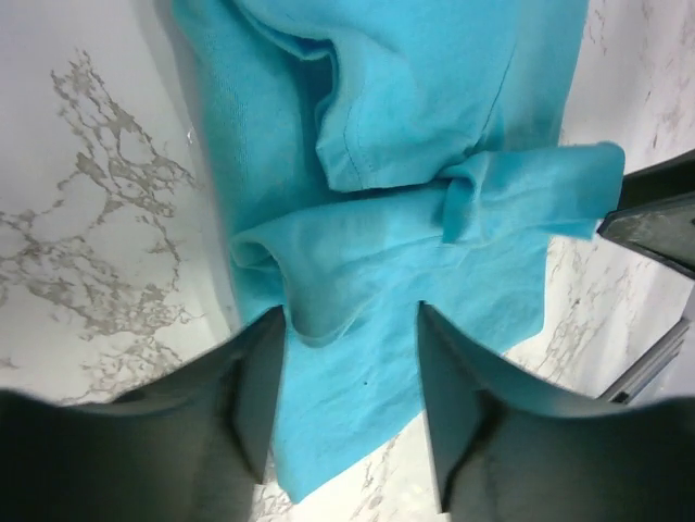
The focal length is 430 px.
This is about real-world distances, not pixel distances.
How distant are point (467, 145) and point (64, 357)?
17.9 centimetres

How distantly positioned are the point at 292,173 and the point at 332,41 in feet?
0.154

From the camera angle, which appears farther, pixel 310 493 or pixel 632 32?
pixel 632 32

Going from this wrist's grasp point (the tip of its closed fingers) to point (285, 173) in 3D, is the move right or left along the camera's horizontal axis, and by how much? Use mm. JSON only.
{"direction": "left", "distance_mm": 23}

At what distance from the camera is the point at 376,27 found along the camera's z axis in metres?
0.151

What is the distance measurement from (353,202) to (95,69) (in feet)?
0.297

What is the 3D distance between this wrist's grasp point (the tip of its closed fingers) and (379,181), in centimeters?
5.5

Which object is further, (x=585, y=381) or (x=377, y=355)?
(x=585, y=381)

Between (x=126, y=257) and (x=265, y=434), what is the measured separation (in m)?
0.079

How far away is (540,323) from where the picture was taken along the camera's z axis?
1.025 ft

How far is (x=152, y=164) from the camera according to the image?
0.137 m

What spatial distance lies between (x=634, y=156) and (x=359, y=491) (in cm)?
33.5

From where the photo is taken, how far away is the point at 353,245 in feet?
0.515

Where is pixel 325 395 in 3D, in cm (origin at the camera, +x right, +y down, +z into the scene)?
(-1.4, 6.4, 20.7)

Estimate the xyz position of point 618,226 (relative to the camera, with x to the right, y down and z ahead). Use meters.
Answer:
(0.126, -0.017, 0.200)

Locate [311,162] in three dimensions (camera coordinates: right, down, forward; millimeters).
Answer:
(-16, -38, 160)

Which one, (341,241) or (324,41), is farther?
(341,241)

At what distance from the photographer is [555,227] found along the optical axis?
0.235 meters

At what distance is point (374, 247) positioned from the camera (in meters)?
0.165

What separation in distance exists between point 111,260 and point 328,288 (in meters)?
0.073

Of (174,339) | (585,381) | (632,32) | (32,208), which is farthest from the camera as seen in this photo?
(585,381)

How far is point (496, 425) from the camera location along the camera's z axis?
64mm

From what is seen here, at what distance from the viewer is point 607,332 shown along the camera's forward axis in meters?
0.477

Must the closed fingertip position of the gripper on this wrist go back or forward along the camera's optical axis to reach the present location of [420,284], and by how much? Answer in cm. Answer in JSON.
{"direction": "forward", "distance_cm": 7.5}

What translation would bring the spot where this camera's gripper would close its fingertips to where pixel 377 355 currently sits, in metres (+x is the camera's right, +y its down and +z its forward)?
(0.014, 0.030, 0.074)

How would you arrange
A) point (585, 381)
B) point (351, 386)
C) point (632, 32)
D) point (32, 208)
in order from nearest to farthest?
point (32, 208) → point (351, 386) → point (632, 32) → point (585, 381)

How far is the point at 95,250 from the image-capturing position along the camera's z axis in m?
0.137
